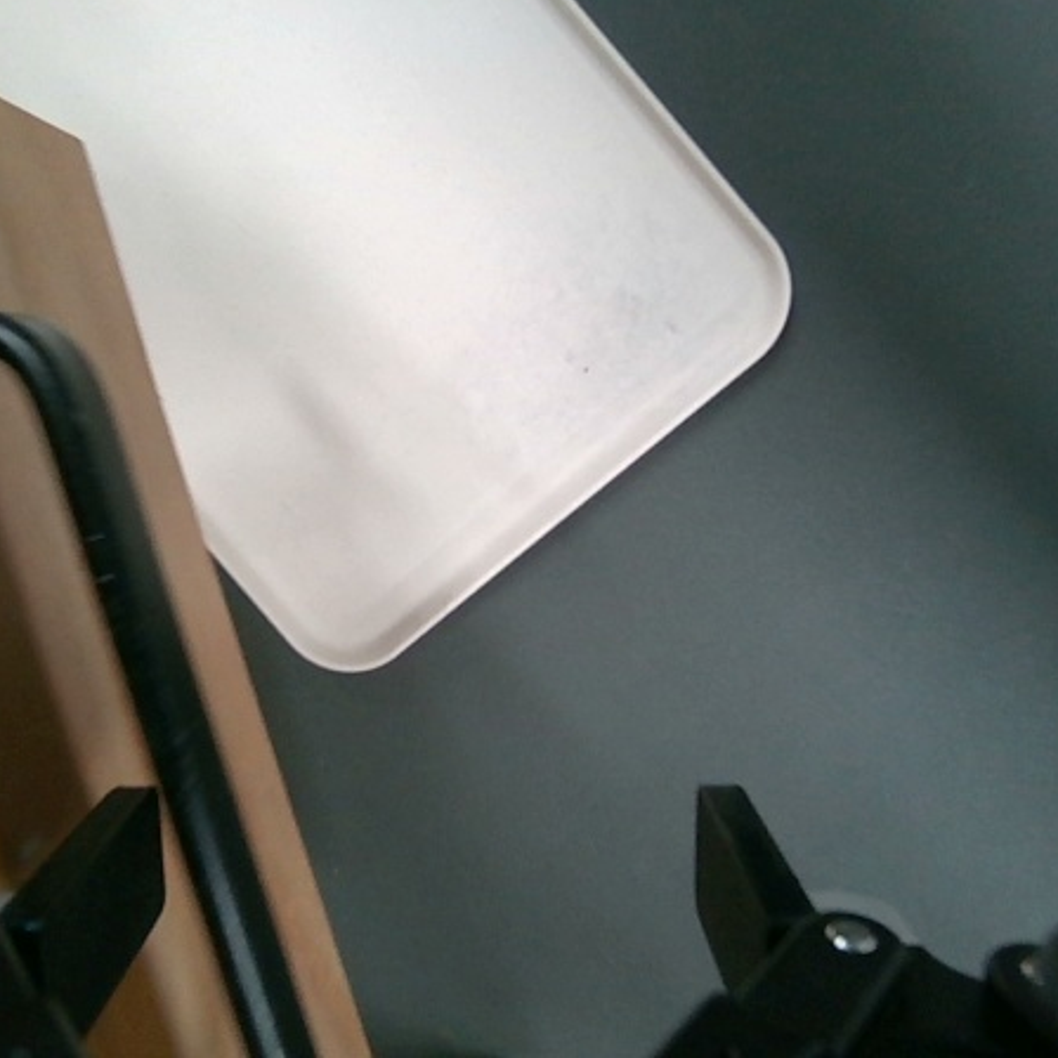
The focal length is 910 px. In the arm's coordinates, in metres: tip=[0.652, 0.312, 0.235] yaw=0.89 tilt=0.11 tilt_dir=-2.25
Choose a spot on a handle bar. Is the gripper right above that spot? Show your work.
Handle bar: at (114, 563)
Spot straight below the gripper: (517, 539)
Gap right in the picture ≈ -0.053 m
Gap up in the picture ≈ 0.042 m, after correcting for the viewing angle (in raw pixels, the point is below the landing spot)
Picture right, in the arm's axes = (cos(yaw), sin(yaw)) = (cos(0.89), sin(0.89)) = (0.629, 0.777)
Picture up, in the arm's axes = (-sin(yaw), cos(yaw)) = (-0.777, 0.629)
Move = gap right · picture right + gap up · picture up = -0.053 · (0.629, 0.777) + 0.042 · (-0.777, 0.629) = (-0.066, -0.015) m
Goal = tip + move = (0.652, 0.312) + (-0.066, -0.015) = (0.586, 0.297) m
Distance to move = √((-0.066)² + (-0.015)²) = 0.068 m
Lined up (within 0.02 m)? 0.068 ≥ 0.02, so no
